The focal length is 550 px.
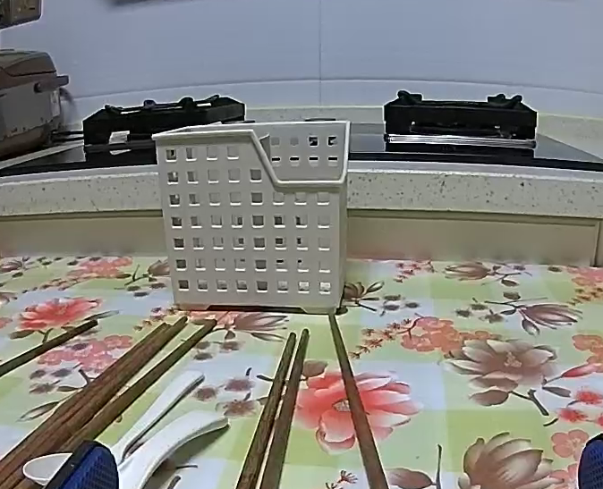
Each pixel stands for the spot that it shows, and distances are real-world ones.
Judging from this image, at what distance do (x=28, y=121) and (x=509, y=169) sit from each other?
0.889m

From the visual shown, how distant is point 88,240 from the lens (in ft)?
2.046

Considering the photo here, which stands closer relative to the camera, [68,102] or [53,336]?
[53,336]

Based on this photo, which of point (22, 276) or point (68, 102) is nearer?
point (22, 276)

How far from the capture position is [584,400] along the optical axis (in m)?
0.294

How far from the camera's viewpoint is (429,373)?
341 mm

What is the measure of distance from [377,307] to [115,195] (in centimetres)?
31.5

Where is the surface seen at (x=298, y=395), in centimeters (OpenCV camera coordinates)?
(-0.3, 9.1, 32.4)

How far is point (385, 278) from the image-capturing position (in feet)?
1.689

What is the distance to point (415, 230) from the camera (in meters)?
0.554

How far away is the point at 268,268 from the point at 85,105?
0.969 meters

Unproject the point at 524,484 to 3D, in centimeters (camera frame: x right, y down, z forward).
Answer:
(10.6, 11.4, 23.1)

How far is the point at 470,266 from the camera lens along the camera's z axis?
21.12 inches

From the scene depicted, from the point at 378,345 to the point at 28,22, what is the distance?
4.060 ft

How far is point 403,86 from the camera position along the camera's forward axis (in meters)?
1.072

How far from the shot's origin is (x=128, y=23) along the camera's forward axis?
1.126 meters

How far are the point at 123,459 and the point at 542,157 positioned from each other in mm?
520

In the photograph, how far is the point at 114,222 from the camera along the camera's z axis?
60.8cm

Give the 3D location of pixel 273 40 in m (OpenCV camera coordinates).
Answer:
(-0.063, -0.424, 1.090)

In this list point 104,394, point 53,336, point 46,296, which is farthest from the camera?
point 46,296

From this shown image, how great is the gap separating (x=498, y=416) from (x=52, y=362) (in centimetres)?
31.0

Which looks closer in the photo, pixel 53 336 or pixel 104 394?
pixel 104 394

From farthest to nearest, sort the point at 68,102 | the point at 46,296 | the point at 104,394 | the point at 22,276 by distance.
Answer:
the point at 68,102
the point at 22,276
the point at 46,296
the point at 104,394
